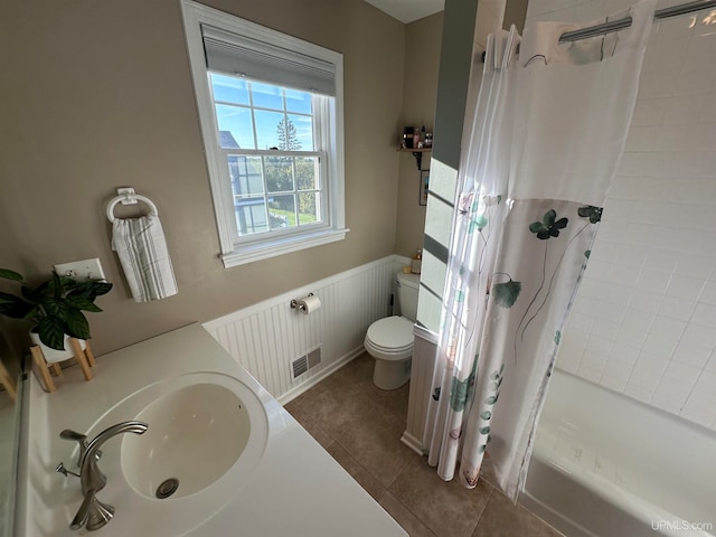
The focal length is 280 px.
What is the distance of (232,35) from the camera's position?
1257mm

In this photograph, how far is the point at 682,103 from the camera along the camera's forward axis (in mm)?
1188

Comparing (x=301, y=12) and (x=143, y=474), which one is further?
(x=301, y=12)

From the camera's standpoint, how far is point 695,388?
133 centimetres

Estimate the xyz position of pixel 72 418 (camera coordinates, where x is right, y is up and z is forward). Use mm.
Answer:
(-876, -461, 865)

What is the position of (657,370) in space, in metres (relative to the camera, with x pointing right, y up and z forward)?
(1.49, -0.51, 1.41)

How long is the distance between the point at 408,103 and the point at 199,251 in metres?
1.78

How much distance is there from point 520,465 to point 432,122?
208 centimetres

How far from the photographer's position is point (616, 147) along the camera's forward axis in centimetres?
83

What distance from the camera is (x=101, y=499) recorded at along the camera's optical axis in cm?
66

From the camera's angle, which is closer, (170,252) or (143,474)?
(143,474)

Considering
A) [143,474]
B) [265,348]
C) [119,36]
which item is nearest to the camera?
[143,474]

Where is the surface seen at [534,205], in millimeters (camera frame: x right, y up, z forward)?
(618, 222, 990)

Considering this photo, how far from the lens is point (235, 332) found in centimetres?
157

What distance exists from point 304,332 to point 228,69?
4.96ft

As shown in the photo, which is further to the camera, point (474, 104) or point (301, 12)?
point (301, 12)

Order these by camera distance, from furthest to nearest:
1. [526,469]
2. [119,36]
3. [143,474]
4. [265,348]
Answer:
[265,348], [526,469], [119,36], [143,474]

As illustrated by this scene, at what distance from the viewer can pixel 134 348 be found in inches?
48.0

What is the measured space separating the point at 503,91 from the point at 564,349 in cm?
146

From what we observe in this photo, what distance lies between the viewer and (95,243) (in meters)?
1.09

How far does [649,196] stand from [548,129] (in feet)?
2.79

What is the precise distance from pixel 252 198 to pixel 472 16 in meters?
1.24

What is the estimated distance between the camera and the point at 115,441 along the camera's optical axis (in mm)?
802
